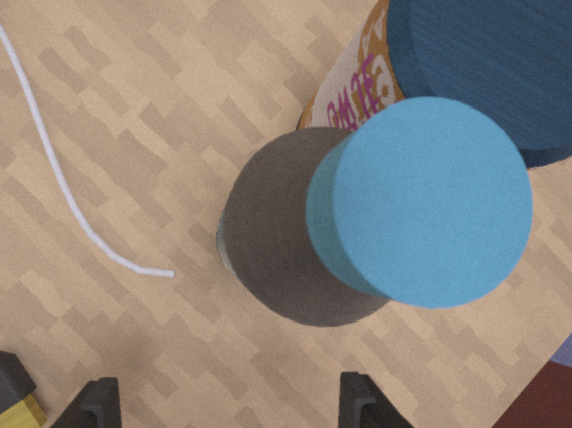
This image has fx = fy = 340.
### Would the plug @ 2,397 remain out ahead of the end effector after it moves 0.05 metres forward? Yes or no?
no

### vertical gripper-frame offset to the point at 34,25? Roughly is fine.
0.16 metres up

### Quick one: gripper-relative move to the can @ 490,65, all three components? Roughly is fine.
0.07 metres right, 0.11 metres up, 0.02 metres back

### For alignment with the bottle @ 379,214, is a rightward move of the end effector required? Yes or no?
yes

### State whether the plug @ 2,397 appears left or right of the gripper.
left

